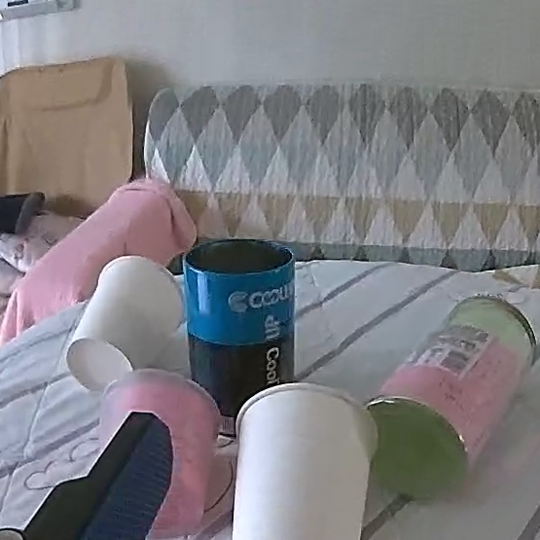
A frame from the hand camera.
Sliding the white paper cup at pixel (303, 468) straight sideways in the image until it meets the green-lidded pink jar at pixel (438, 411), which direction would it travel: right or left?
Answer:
right
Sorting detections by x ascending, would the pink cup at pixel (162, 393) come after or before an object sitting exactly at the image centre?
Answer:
before
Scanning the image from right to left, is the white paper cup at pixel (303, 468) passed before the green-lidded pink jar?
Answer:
no
